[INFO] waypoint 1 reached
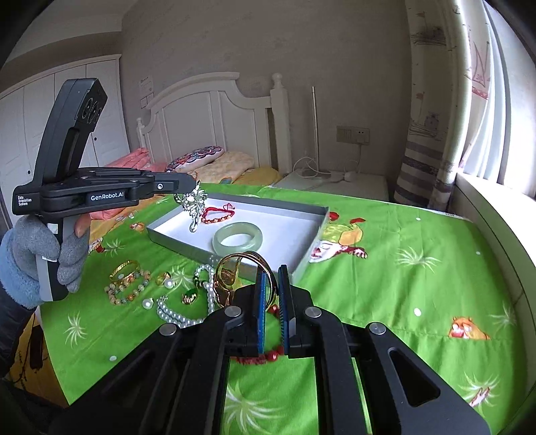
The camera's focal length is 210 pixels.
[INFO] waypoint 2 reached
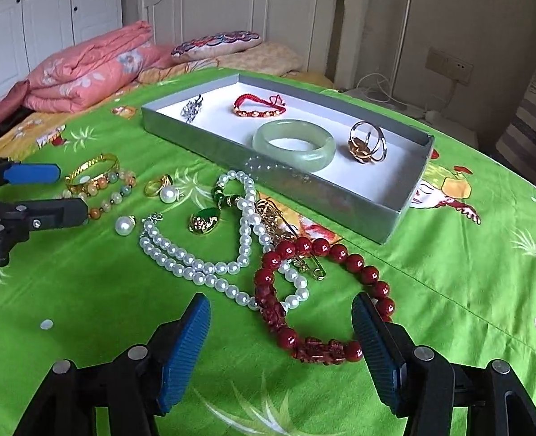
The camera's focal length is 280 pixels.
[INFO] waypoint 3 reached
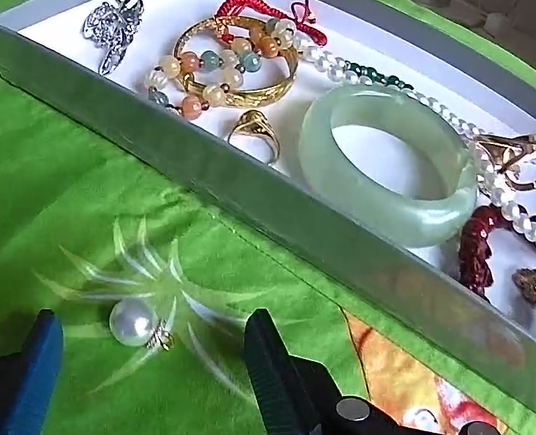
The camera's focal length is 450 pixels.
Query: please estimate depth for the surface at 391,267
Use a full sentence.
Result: The camera is separated from the surface at 391,267 by 132 millimetres.
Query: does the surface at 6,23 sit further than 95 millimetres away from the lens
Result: yes
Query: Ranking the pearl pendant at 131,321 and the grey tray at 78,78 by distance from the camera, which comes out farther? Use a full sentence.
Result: Seen from the camera, of the pearl pendant at 131,321 and the grey tray at 78,78 the further one is the grey tray.
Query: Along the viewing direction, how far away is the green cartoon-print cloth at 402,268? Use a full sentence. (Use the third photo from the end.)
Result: The range from the camera to the green cartoon-print cloth at 402,268 is 236 millimetres.
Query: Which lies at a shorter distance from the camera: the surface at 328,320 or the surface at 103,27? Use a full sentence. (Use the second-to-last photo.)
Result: Depth-wise, of the surface at 328,320 and the surface at 103,27, the nearer is the surface at 328,320.
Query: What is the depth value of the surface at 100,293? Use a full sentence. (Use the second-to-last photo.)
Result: From where the picture was taken, the surface at 100,293 is about 148 millimetres away.
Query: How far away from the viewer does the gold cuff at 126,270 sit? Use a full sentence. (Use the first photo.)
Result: Measured from the camera, the gold cuff at 126,270 is 288 millimetres away.
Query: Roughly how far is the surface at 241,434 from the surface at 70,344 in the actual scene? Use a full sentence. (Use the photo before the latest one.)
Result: From the surface at 241,434 to the surface at 70,344 it is 110 millimetres.
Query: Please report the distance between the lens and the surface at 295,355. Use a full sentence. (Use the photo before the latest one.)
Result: Seen from the camera, the surface at 295,355 lies at a depth of 124 millimetres.
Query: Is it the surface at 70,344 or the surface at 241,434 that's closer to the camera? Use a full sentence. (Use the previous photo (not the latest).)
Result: Between the surface at 70,344 and the surface at 241,434, the one closer to the camera is the surface at 241,434.
